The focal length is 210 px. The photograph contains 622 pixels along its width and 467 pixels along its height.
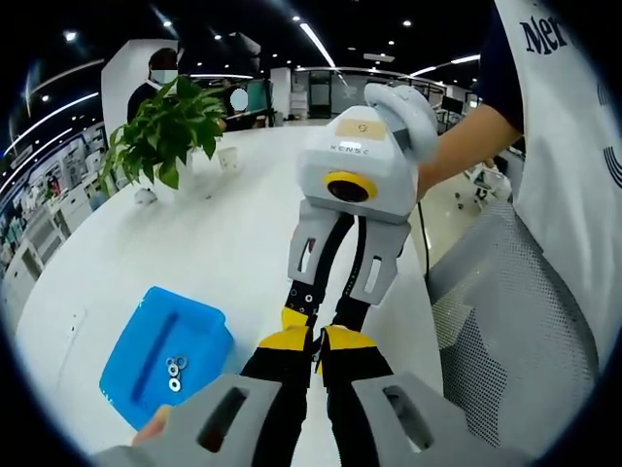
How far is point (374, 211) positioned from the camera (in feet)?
0.42

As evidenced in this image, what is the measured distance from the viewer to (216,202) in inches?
18.56

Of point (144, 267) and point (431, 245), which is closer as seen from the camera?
point (144, 267)

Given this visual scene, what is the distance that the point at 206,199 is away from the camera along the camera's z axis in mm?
489

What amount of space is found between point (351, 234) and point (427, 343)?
226 mm

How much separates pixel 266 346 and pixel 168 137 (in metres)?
0.49

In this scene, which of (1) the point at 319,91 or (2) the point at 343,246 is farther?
(1) the point at 319,91

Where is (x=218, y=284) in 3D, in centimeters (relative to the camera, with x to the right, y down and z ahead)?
(-14.3, 7.4, 27.3)

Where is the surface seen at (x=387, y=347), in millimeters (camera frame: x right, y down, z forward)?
(82, 129, 197)

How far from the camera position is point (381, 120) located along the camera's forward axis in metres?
0.09

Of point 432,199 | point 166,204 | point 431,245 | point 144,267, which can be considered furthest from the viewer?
point 432,199

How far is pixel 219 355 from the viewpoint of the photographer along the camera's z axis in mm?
171

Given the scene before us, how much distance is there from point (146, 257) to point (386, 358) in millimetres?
447

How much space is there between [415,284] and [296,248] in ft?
0.67

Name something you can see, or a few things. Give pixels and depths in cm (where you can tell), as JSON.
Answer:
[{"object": "container", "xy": [146, 341]}, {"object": "potted plant", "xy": [170, 125], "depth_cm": 32.7}]

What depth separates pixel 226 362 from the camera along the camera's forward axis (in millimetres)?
181

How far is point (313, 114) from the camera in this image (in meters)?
5.56

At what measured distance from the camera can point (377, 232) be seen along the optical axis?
0.14 m
